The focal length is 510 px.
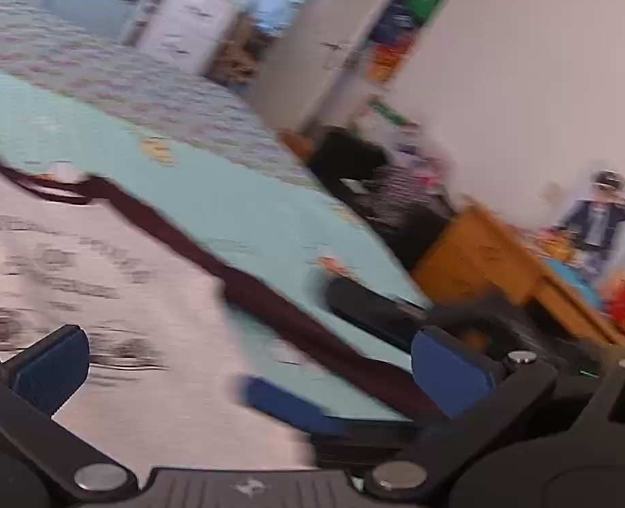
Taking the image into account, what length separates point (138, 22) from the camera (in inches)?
90.64

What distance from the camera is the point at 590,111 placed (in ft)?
6.57

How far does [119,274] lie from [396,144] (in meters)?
2.14

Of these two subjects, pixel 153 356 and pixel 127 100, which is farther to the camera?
pixel 127 100

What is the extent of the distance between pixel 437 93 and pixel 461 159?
0.45 m

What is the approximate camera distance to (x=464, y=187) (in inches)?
95.21

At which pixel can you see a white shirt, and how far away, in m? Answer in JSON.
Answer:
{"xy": [66, 283], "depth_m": 0.472}

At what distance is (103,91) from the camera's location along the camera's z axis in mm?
1074

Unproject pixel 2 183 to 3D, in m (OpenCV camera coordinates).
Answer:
(-0.371, -0.080, 0.521)

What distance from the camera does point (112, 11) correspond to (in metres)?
2.19

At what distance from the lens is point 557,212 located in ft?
6.69

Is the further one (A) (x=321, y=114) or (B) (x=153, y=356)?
(A) (x=321, y=114)

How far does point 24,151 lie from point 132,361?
15.53 inches

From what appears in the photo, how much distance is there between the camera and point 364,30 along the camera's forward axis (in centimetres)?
277.6

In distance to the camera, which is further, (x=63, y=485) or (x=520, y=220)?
(x=520, y=220)

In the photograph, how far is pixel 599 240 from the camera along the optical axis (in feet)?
6.12

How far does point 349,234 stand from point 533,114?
151.3 cm

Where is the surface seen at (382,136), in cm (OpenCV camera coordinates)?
(36.4, -59.7, 253.4)
